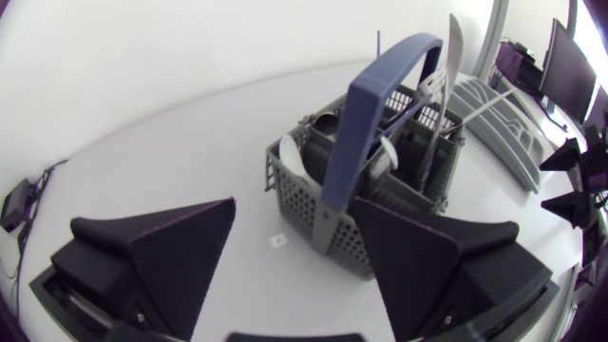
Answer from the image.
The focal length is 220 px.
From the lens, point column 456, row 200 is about 27 centimetres away.
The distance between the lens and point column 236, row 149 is 35 centimetres.
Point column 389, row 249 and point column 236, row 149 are 31 centimetres apart.
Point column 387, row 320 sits 17 centimetres from the camera.
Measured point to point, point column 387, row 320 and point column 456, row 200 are 22 centimetres apart.
